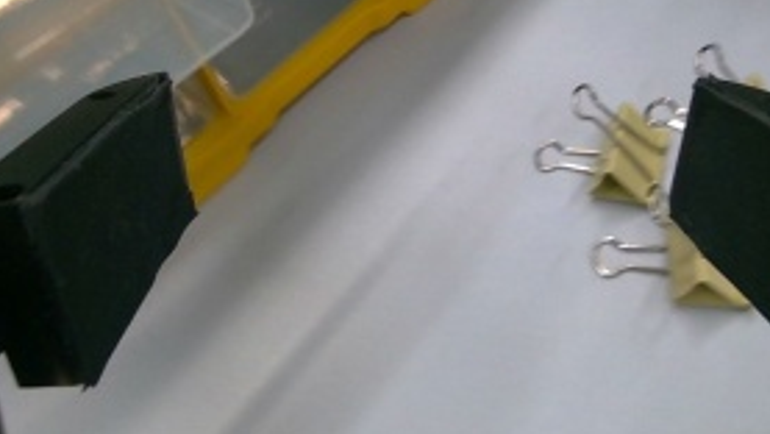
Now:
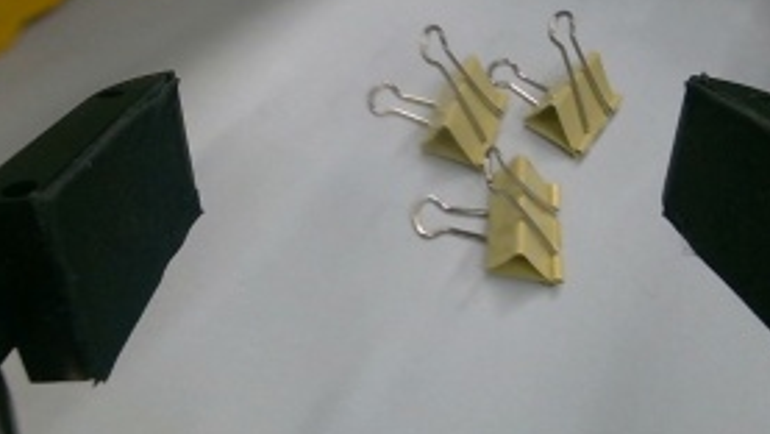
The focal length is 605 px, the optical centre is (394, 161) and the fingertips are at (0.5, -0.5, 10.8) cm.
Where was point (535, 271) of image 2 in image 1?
[720, 297]
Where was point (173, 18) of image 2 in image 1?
[359, 119]
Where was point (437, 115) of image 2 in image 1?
[601, 163]
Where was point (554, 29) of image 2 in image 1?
[702, 63]
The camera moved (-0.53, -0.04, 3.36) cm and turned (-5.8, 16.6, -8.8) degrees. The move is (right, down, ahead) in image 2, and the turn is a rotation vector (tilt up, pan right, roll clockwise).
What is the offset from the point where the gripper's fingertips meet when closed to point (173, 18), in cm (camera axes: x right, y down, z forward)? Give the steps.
Same point in image 1: (359, 119)
Lens distortion: small
Without the rotation = (359, 119) rotated by (5.8, -16.6, 8.8) degrees = (186, 33)
Shift in y = 33 - 18 = 15 px
Pixels from centre = 33 - 161 = -128 px
Depth = (focal length · move down - pixels from centre · move ahead) / shift = (605 · (-0.04) - (-128) · 3.36) / 15 = (-24.2 - (-430.08)) / 15 = 405.88 / 15 = 27.1 cm
Right of the camera = (x - centre x) · depth / focal length = (173 - 394) · 27.1 / 605 = -9.9 cm
Down from the camera = (y - centre y) · depth / focal length = (18 - 161) · 27.1 / 605 = -6.4 cm
From the fingertips = (right, down, depth) - fingertips = (-9.9, -6.4, 27.1) - (0.5, -0.5, 10.8) = (-10.4, -5.9, 16.3) cm
Between the fingers? no
